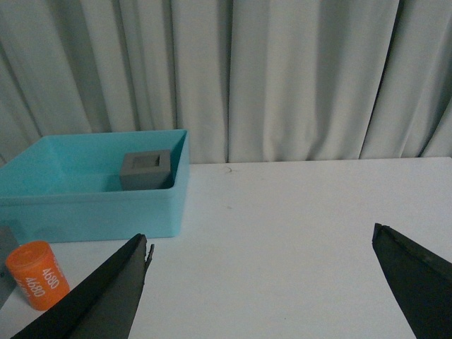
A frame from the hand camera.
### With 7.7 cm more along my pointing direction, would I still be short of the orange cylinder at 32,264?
yep

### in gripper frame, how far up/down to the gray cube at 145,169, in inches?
down by 7.0 in

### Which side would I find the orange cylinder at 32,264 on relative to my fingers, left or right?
left

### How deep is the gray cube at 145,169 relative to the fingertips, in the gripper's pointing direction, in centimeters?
36.1 cm

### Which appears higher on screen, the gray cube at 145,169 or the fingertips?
the gray cube at 145,169

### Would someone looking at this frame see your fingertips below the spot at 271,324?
nope

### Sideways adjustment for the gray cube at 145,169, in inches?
left by 6.1 in

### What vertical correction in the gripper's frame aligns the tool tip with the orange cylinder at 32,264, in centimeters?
down by 18.8 cm

